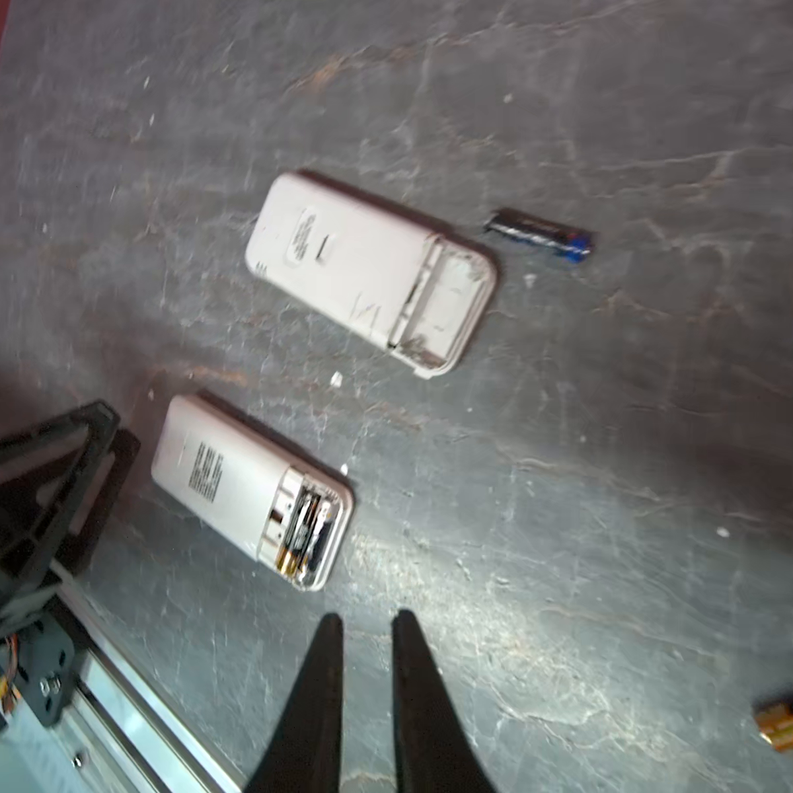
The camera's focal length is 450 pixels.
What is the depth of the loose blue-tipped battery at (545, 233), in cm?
18.3
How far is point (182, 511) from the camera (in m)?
0.28
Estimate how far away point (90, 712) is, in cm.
30.3
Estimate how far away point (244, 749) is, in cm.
24.7
